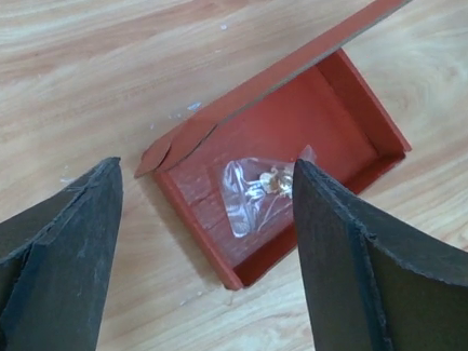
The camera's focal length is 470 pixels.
Report the distance the box seen at (305, 104) lies ahead of the fingertips along the gripper's heading. Tell me briefly. Still 10.2 cm.
how much do we shift the wrist sideways to center the fingers on the box seen at (305, 104)
Tell me briefly. 5.8 cm right, more or less.
